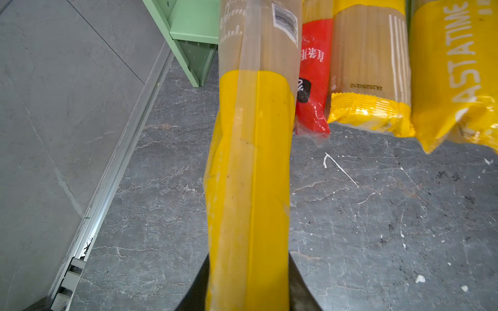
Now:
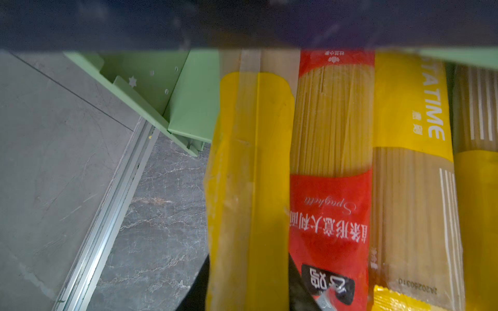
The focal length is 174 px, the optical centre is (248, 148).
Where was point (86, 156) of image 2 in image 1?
[106, 92]
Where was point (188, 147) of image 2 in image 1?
[189, 69]
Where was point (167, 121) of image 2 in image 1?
[170, 26]
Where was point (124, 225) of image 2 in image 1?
[137, 146]
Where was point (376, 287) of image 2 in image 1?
[333, 94]
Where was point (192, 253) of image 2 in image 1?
[195, 164]
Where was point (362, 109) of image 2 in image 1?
out of view
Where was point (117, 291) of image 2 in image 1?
[133, 197]
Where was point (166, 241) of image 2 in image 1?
[173, 157]
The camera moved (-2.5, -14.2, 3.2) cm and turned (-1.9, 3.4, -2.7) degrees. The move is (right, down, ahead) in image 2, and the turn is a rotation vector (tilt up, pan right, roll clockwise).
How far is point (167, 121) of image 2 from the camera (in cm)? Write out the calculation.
Match in image 1: (170, 26)
Lens distortion: small, but non-square pixels can throw off triangulation
Depth by eye ≈ 19.6 cm
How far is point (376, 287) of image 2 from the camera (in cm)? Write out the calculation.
Match in image 1: (333, 94)
Lens distortion: small, but non-square pixels can throw off triangulation
Depth by eye ≈ 12.8 cm
